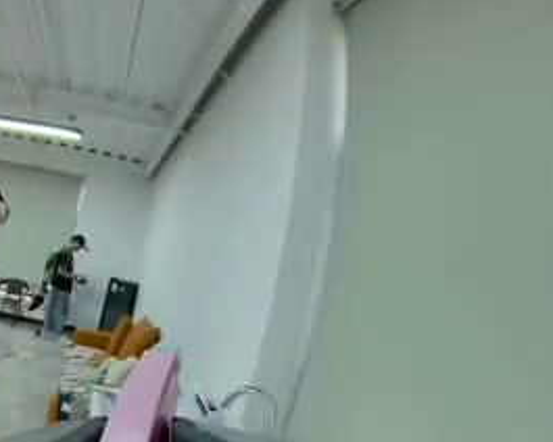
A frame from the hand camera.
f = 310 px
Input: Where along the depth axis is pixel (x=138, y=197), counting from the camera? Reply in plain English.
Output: Relative to the camera, pixel (x=138, y=197) sits at a depth of 394.2 centimetres.
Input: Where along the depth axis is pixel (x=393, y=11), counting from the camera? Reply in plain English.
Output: Relative to the camera, pixel (x=393, y=11) sits at a depth of 111.2 centimetres.
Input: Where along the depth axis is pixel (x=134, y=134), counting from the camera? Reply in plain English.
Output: Relative to the camera, pixel (x=134, y=134) sits at a depth of 348.8 centimetres.
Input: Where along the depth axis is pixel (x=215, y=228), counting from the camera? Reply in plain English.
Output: Relative to the camera, pixel (x=215, y=228) sits at a depth of 172.2 centimetres.
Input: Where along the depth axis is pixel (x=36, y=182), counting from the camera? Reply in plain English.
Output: Relative to the camera, pixel (x=36, y=182) sits at a depth of 336.8 centimetres.
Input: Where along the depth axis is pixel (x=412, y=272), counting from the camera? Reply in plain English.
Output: Relative to the camera, pixel (x=412, y=272) sits at a depth of 86.5 centimetres.
